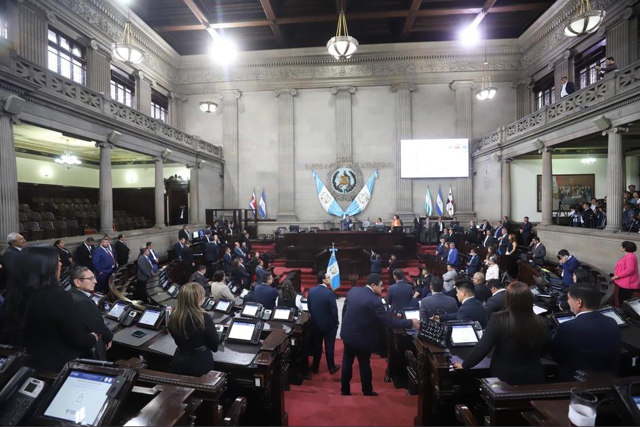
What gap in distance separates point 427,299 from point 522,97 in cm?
1777

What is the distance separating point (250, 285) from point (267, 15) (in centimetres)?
1237

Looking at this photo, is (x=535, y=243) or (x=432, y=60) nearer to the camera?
(x=535, y=243)

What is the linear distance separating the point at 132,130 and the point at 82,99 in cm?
209

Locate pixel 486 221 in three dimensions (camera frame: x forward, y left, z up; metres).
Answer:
(13.21, -7.05, -0.35)

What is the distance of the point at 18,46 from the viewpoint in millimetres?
9820

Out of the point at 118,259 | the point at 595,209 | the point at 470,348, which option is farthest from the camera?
the point at 595,209

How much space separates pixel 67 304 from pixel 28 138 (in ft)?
46.5

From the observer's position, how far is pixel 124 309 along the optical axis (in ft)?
13.9

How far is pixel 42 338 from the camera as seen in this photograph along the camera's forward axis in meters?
2.15

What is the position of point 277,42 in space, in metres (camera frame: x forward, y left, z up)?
(17.36, 2.37, 9.50)

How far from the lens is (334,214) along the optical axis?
701 inches

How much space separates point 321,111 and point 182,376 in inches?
687

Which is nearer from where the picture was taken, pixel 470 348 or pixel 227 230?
pixel 470 348

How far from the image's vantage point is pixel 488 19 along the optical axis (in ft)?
50.7

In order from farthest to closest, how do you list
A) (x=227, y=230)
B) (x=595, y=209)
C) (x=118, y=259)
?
(x=227, y=230), (x=595, y=209), (x=118, y=259)

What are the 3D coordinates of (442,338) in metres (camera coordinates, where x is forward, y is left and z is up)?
(3.16, -1.24, -1.26)

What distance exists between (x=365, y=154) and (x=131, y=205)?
557 inches

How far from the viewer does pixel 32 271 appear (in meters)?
2.10

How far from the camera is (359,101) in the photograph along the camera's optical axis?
1797 cm

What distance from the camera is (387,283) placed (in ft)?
36.0

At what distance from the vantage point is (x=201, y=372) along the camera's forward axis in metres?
2.61

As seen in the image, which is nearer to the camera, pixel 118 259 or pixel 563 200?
pixel 118 259
